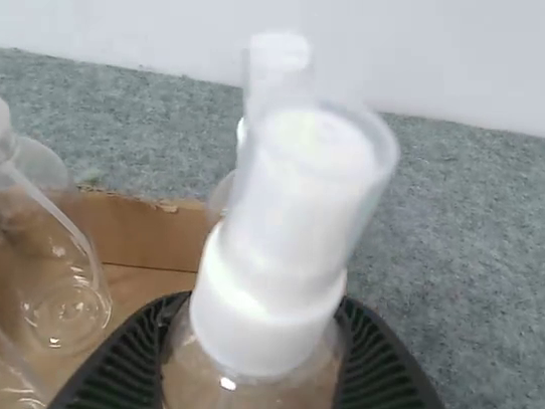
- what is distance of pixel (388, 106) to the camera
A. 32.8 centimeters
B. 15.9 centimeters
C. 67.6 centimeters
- A. 32.8 centimeters
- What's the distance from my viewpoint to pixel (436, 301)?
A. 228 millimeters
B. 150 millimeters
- A. 228 millimeters
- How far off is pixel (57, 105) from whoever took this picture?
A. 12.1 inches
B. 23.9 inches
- A. 12.1 inches
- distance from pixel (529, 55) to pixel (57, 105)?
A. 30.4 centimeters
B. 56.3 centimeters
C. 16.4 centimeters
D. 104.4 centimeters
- A. 30.4 centimeters
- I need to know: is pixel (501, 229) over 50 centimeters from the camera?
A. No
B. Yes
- A. No
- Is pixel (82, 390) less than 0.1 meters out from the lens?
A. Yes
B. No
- A. Yes
